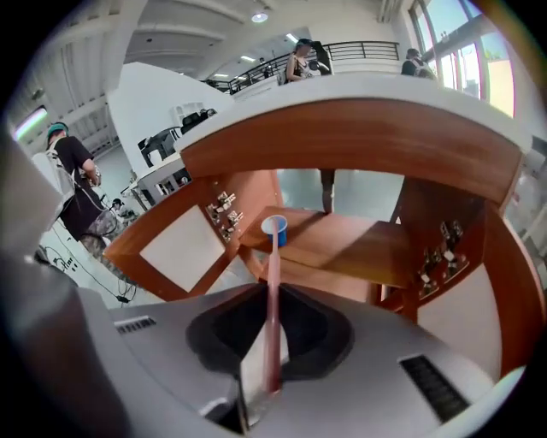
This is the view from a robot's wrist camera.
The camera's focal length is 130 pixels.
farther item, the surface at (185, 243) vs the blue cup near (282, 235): The blue cup near (282, 235)
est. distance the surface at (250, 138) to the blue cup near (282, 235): 27.0 centimetres
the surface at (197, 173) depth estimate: 25.2 centimetres
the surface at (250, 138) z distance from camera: 14.8 centimetres
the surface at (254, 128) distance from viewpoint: 13.8 centimetres
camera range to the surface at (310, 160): 13.2 centimetres
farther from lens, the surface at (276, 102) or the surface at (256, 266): The surface at (256, 266)
